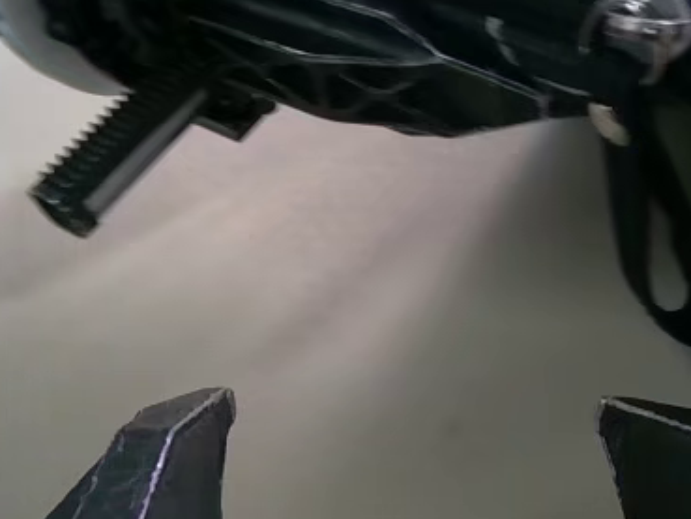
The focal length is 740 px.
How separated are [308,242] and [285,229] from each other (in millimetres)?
12

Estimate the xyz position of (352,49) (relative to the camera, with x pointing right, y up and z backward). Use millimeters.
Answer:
(1, 35, -127)

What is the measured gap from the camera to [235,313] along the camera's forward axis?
0.206 metres

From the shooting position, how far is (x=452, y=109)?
0.130 m

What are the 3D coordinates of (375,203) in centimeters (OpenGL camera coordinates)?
(0.9, 1.6, -21.2)

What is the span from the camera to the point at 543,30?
4.29 inches

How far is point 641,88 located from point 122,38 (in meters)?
0.102

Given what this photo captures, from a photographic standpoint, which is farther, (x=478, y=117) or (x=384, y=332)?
(x=384, y=332)

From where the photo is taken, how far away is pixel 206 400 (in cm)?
9.0

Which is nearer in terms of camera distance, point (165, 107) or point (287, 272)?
point (165, 107)

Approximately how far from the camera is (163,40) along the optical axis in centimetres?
14.9

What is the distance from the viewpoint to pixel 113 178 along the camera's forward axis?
0.472ft

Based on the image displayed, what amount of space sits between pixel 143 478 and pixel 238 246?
0.523ft

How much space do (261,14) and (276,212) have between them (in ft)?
0.318

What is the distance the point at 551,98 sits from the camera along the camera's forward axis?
11.5 centimetres

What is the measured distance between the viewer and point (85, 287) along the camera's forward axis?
24.7 cm

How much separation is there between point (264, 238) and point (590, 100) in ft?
0.422

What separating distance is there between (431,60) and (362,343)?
78 millimetres

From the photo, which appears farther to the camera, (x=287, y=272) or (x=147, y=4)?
(x=287, y=272)

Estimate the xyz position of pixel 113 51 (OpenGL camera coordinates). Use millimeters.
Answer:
(-48, 43, -158)

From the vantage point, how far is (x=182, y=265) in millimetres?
232
